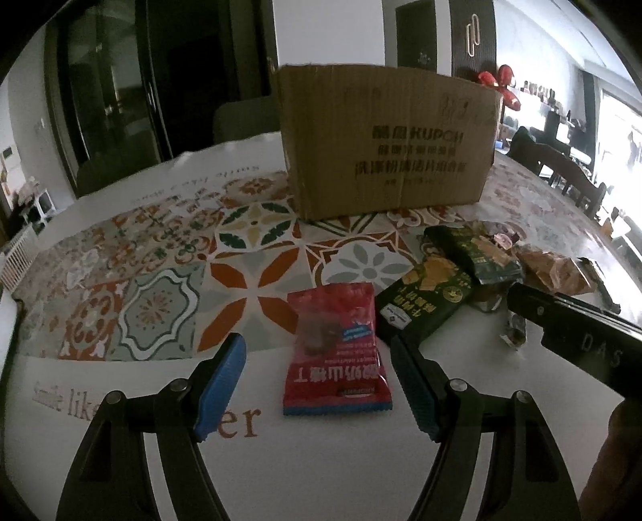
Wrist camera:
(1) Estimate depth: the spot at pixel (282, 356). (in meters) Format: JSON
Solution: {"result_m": 0.144}
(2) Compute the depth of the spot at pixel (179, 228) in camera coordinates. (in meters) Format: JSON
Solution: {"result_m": 0.261}
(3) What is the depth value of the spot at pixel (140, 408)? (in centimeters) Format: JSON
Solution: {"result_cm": 5.9}
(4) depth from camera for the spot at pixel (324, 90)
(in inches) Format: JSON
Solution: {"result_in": 5.9}
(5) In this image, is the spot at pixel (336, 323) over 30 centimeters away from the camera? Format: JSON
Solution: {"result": false}
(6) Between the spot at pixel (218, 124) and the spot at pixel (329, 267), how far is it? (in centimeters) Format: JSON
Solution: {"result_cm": 58.9}
